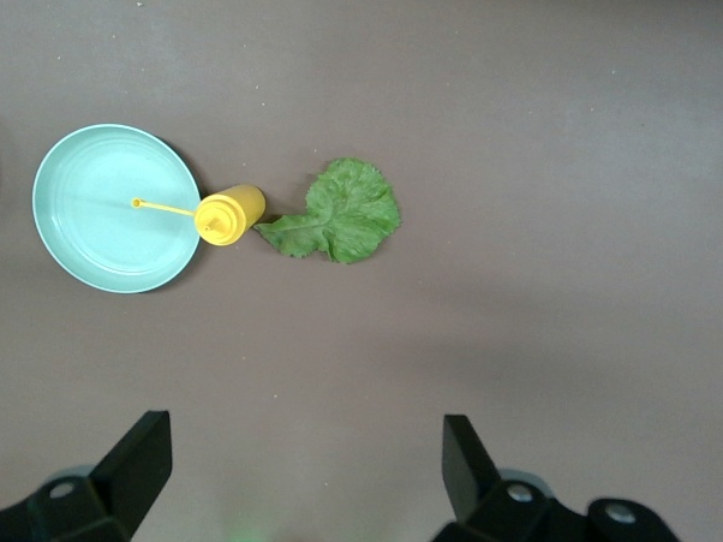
1. Report the distance the green lettuce leaf lies ahead of the fingertips along the gripper's heading.
[A] 1.85m
[B] 0.86m
[C] 3.99m
[D] 0.40m
[D]
2. How far do I need to slide sideways to line up with the green lettuce leaf?
[A] left: 0.03m
[B] right: 0.03m
[B]
3. In the gripper frame, how far must I translate up or down so I'm aligned with the green lettuce leaf?
[A] up: 0.07m
[B] down: 0.07m
[A]
